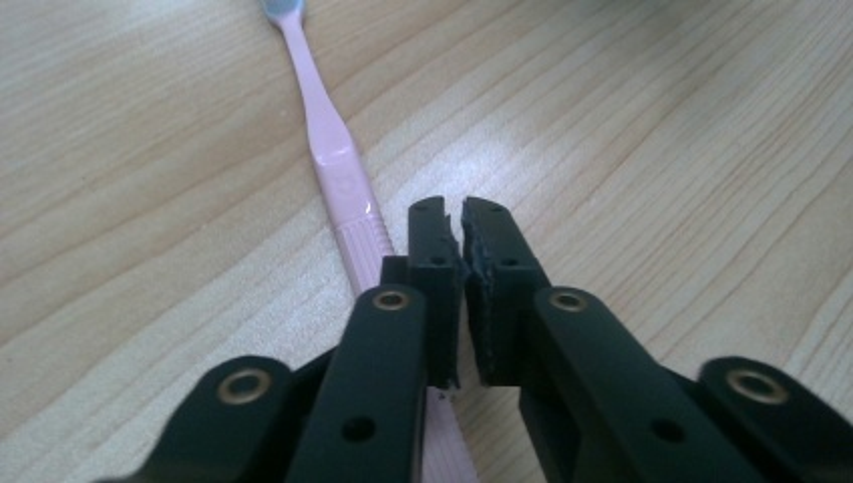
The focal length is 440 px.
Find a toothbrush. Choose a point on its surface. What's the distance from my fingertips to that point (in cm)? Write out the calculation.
Where the fingertips would meet: pixel (465, 249), depth ≈ 11.2 cm
Toothbrush: pixel (345, 184), depth ≈ 11.8 cm
Forward = object depth − fingertip depth = 11.8 − 11.2 = 0.6 cm
Right of the fingertips ≈ -3.2 cm
Down from the fingertips ≈ -1.7 cm
Total distance = √(forward² + right² + down²) = √(0.6² + (-3.2)² + (-1.7)²) = 3.7 cm
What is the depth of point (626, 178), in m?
0.131
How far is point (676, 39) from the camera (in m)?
0.153
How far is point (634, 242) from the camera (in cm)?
12.4
